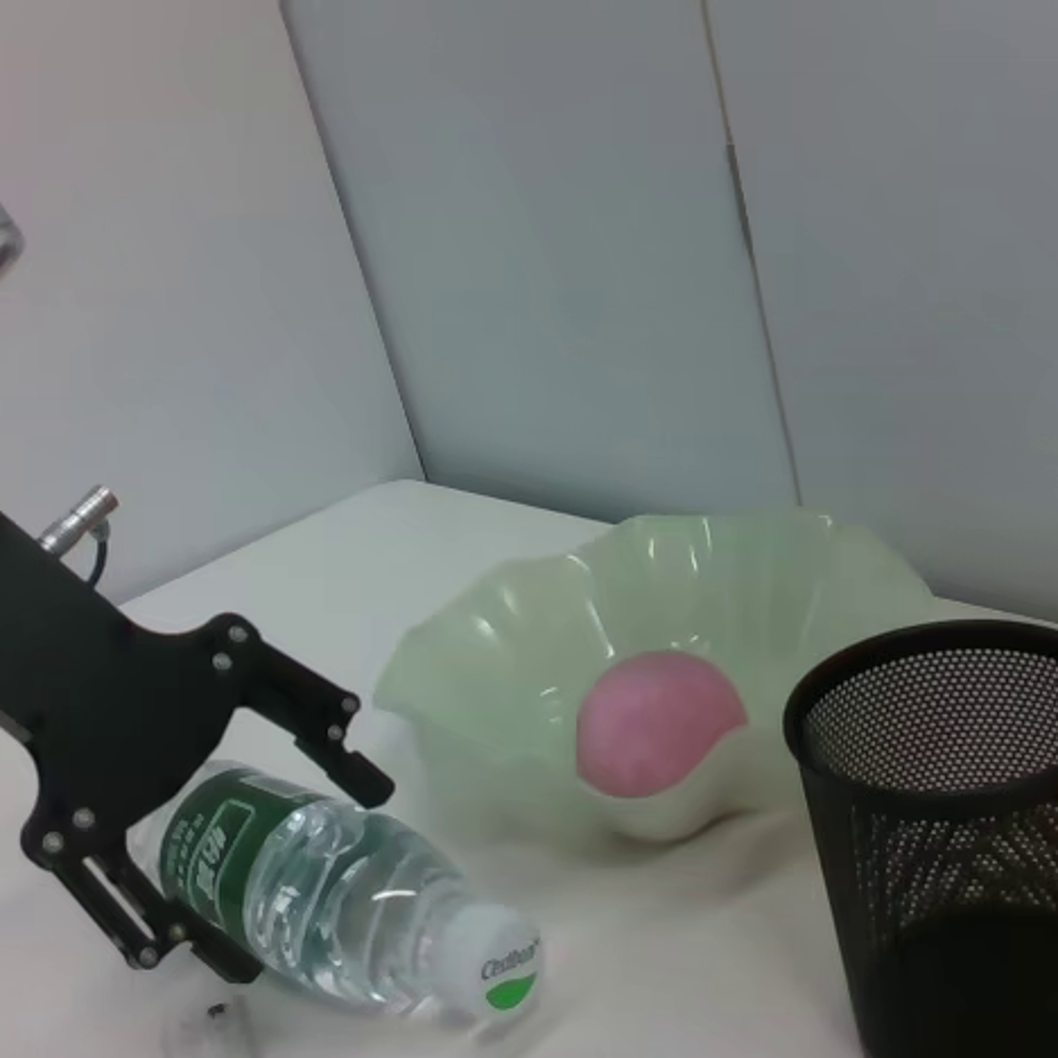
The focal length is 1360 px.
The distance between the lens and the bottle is 443 mm.
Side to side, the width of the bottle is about 62 mm.
